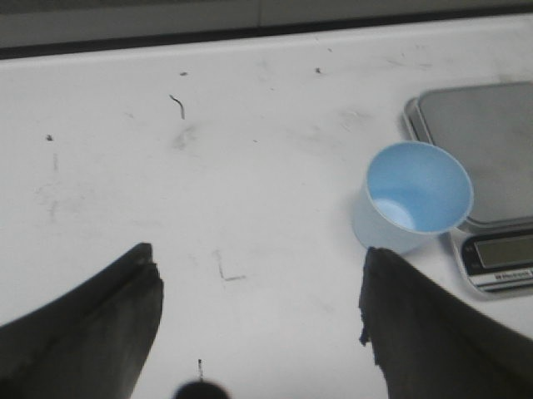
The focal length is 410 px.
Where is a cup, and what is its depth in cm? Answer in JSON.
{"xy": [415, 195], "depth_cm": 35.6}
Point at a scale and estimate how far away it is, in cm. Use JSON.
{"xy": [481, 124], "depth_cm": 37.1}
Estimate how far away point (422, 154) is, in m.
0.323
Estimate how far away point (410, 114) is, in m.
0.394
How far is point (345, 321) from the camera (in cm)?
32.3
